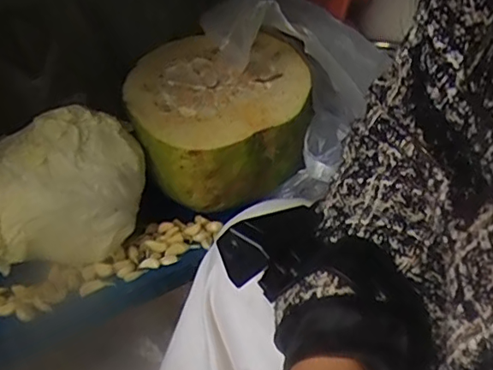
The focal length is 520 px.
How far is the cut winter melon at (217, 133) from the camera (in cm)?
56.9
